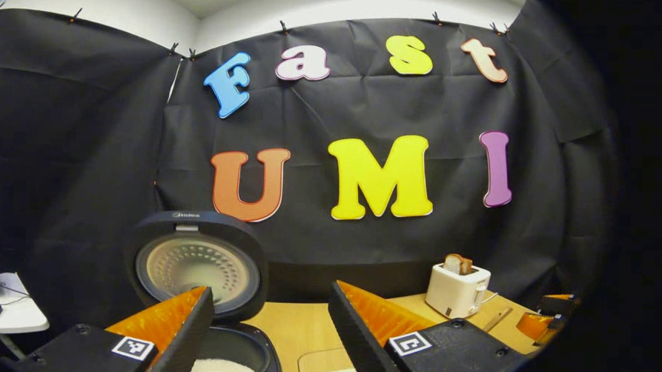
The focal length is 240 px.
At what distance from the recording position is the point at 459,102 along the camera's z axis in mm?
692

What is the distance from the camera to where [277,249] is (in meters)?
0.734

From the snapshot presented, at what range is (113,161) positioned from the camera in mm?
602

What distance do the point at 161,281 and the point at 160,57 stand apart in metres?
1.141

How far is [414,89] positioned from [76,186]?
124.9 centimetres

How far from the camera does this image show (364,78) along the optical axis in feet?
2.499

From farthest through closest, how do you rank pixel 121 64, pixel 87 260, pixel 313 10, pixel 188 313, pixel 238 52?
pixel 313 10, pixel 238 52, pixel 121 64, pixel 87 260, pixel 188 313

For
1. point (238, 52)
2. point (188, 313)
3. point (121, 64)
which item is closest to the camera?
point (188, 313)

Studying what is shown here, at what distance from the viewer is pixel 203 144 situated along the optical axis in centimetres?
83.5

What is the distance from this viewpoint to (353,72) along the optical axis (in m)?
0.772

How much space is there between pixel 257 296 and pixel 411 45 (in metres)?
1.008

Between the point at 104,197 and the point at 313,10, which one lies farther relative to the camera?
the point at 313,10

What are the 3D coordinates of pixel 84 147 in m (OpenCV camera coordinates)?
(-0.849, -0.165, 0.478)

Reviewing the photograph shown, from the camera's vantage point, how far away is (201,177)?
2.632 feet

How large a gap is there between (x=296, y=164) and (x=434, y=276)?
61.4 cm

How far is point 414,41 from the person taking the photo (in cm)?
73.0

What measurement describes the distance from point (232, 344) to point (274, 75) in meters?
0.980

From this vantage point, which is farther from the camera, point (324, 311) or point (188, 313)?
point (324, 311)

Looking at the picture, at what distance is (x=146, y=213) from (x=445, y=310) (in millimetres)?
1132

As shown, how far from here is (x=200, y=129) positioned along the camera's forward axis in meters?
0.844

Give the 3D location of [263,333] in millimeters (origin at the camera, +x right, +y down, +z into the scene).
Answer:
(-98, 292, 323)

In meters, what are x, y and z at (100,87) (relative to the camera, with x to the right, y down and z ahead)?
(-0.842, -0.453, 0.499)

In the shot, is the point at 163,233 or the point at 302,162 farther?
the point at 302,162
